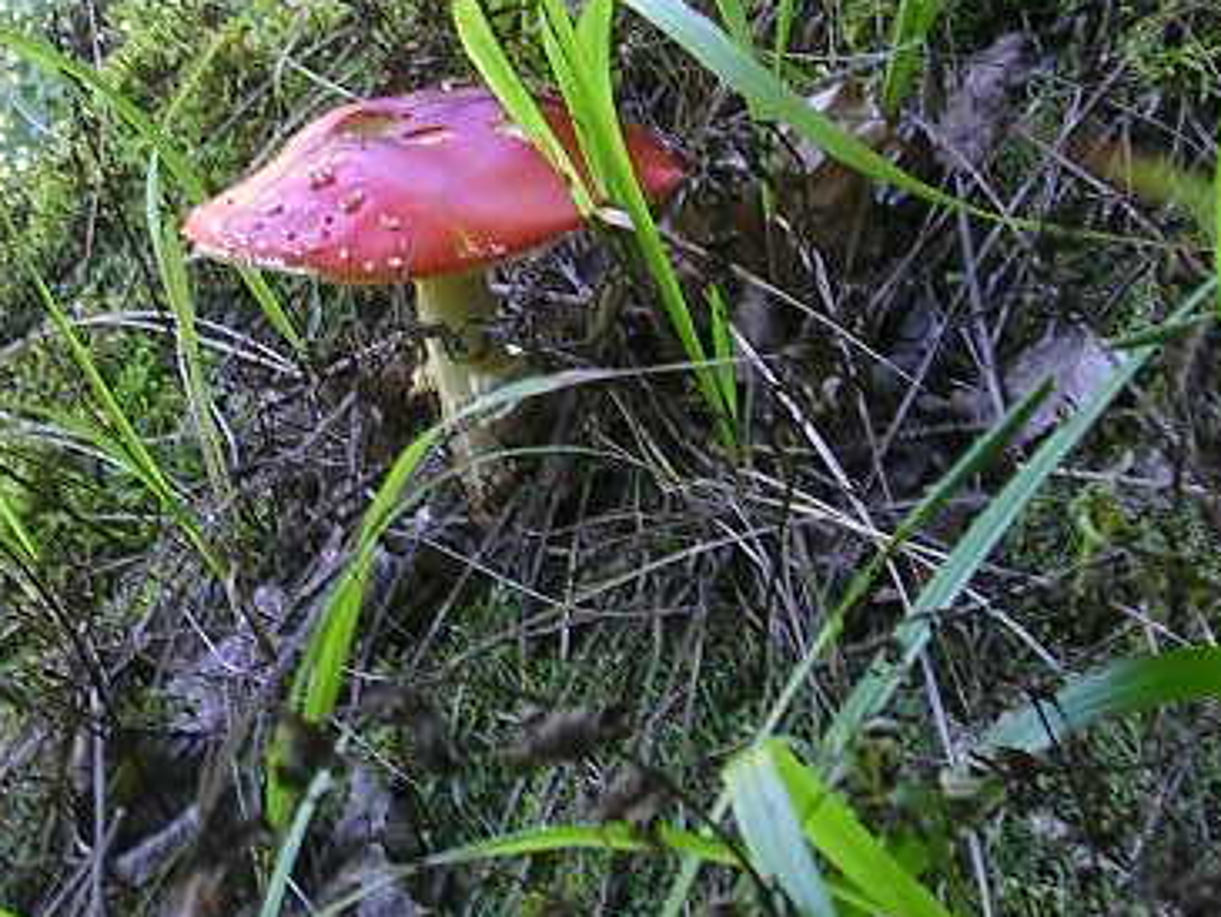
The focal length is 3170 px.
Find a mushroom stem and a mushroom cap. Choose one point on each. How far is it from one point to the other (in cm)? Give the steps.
Mushroom stem: at (463, 356), depth: about 79.4 cm
Mushroom cap: at (409, 192), depth: about 74.8 cm
Difference across the image: about 4.3 cm
Depth difference = 79.4 - 74.8 = 4.6 cm
Distance = sqrt(difference across the image^2 + depth difference^2) = sqrt(4.3^2 + 4.6^2) = 6.3 cm
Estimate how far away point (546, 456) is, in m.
0.793
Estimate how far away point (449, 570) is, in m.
0.808
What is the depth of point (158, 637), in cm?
83.4
